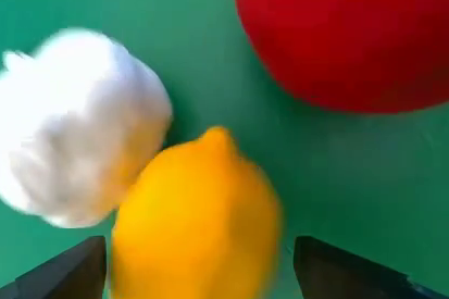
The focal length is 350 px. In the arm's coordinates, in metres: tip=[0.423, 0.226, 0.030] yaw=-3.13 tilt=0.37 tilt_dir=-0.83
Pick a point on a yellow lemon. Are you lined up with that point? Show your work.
Yellow lemon: at (197, 233)
Spot straight below the gripper: (207, 254)
Offset right in the image: about 0.001 m
Offset up in the image: about 0.011 m
Image right, in the arm's axes = (cos(yaw), sin(yaw)) = (cos(-3.13), sin(-3.13)) = (-1.000, -0.012)
Image up, in the arm's axes = (-sin(yaw), cos(yaw)) = (0.012, -1.000)
Move = offset right * image right + offset up * image up = 0.001 * (-1.000, -0.012) + 0.011 * (0.012, -1.000) = (-0.001, -0.011) m
Goal = tip + move = (0.423, 0.226) + (-0.001, -0.011) = (0.422, 0.215) m
Distance to move = sqrt((-0.001)^2 + (-0.011)^2) = 0.011 m
Lined up (within 0.02 m)? 0.011 < 0.02, so yes
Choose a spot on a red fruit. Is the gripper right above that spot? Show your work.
Red fruit: at (365, 52)
Spot straight below the gripper: (207, 254)
Offset right in the image: about 0.036 m
Offset up in the image: about 0.050 m
Image right, in the arm's axes = (cos(yaw), sin(yaw)) = (cos(-3.13), sin(-3.13)) = (-1.000, -0.012)
Image up, in the arm's axes = (-sin(yaw), cos(yaw)) = (0.012, -1.000)
Move = offset right * image right + offset up * image up = 0.036 * (-1.000, -0.012) + 0.050 * (0.012, -1.000) = (-0.035, -0.050) m
Goal = tip + move = (0.423, 0.226) + (-0.035, -0.050) = (0.388, 0.176) m
Distance to move = sqrt((-0.035)^2 + (-0.050)^2) = 0.061 m
Lined up (within 0.02 m)? 0.061 >= 0.02, so no
